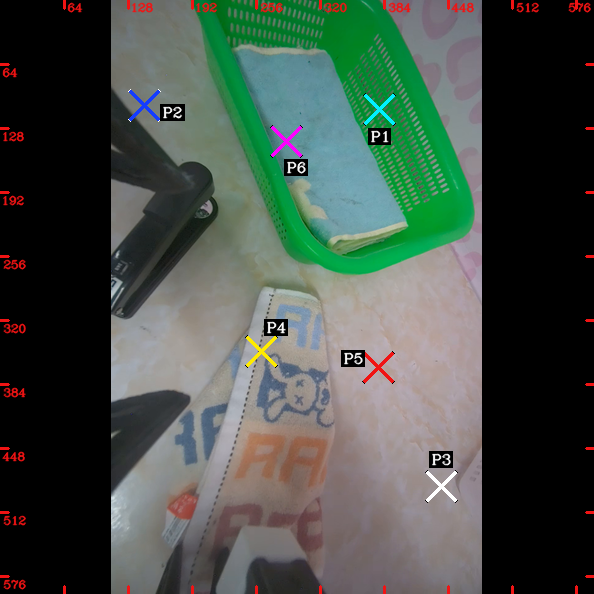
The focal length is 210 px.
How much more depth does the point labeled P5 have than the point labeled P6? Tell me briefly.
Close to 0.043 meters.
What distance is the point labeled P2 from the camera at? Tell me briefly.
Around 0.237 meters.
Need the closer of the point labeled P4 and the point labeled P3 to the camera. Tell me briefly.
the point labeled P4
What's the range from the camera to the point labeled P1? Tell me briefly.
0.323 meters from the camera.
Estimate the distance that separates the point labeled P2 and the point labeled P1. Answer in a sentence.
It's about 0.304 meters.
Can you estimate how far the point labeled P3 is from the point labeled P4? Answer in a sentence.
I'd say 0.316 meters.
